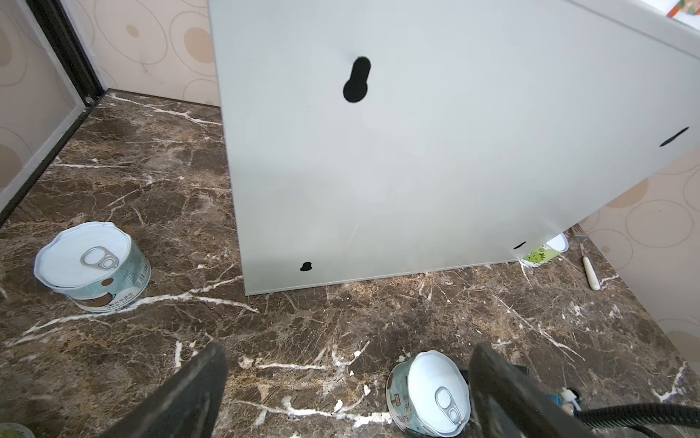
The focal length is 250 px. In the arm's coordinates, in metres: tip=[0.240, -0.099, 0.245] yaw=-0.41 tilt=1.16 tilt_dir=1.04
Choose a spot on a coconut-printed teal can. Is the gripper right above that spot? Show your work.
Coconut-printed teal can: pixel (428, 403)
Going straight down, the gripper lands at: (287, 408)
Gap right in the picture: about 0.141 m
Gap up in the picture: about 0.000 m
Picture right, in the arm's axes = (cos(yaw), sin(yaw)) = (cos(-0.41), sin(-0.41)) = (0.917, -0.399)
Picture up, in the arm's axes = (-sin(yaw), cos(yaw)) = (0.399, 0.917)
Move = gap right * picture right + gap up * picture up = 0.141 * (0.917, -0.399) + 0.000 * (0.399, 0.917) = (0.129, -0.056) m
Goal = tip + move = (0.240, -0.099) + (0.129, -0.056) = (0.369, -0.155) m
Length of the move = sqrt(0.129^2 + (-0.056)^2) = 0.141 m
Lined up (within 0.02 m)? 0.141 >= 0.02, so no
